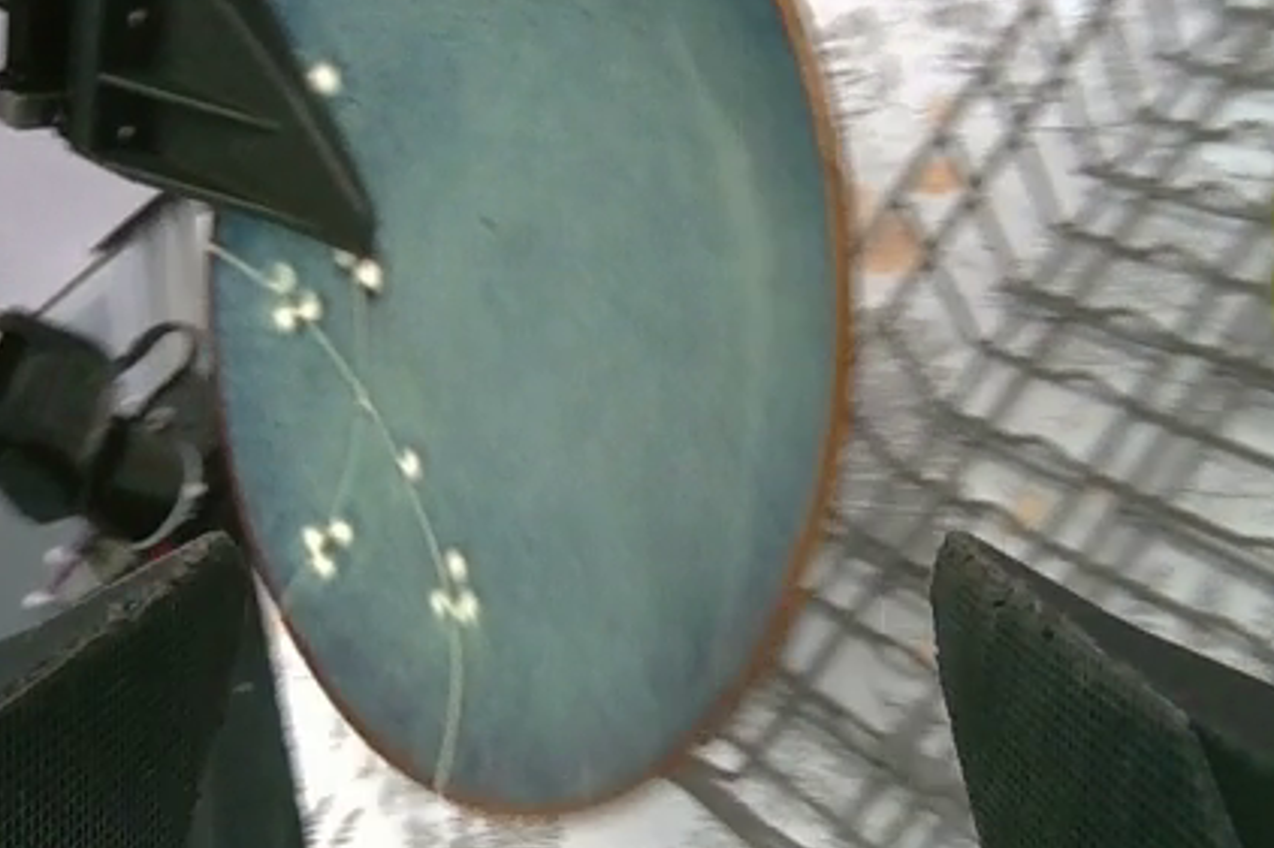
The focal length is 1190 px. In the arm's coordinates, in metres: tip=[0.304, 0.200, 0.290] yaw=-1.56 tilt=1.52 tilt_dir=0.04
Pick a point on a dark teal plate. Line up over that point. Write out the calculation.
Dark teal plate: at (529, 466)
Where the gripper would land: (757, 705)
Offset right in the picture ≈ -0.045 m
Offset up in the picture ≈ 0.059 m
Picture right, in the arm's axes = (cos(yaw), sin(yaw)) = (cos(-1.56), sin(-1.56)) = (0.011, -1.000)
Picture up, in the arm's axes = (-sin(yaw), cos(yaw)) = (1.000, 0.011)
Move = offset right × picture right + offset up × picture up = -0.045 × (0.011, -1.000) + 0.059 × (1.000, 0.011) = (0.059, 0.046) m
New position = tip + move = (0.304, 0.200) + (0.059, 0.046) = (0.363, 0.246) m
Length of the move = √(0.059² + 0.046²) = 0.075 m
Lined up to begin with (within 0.02 m)? 0.075 ≥ 0.02, so no
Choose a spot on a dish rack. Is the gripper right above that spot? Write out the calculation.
Dish rack: at (1088, 393)
Where the gripper would land: (757, 705)
Offset right in the picture ≈ 0.051 m
Offset up in the picture ≈ 0.183 m
Picture right, in the arm's axes = (cos(yaw), sin(yaw)) = (cos(-1.56), sin(-1.56)) = (0.011, -1.000)
Picture up, in the arm's axes = (-sin(yaw), cos(yaw)) = (1.000, 0.011)
Move = offset right × picture right + offset up × picture up = 0.051 × (0.011, -1.000) + 0.183 × (1.000, 0.011) = (0.184, -0.049) m
New position = tip + move = (0.304, 0.200) + (0.184, -0.049) = (0.488, 0.151) m
Length of the move = √(0.184² + (-0.049)²) = 0.190 m
Lined up (within 0.02 m)? 0.190 ≥ 0.02, so no
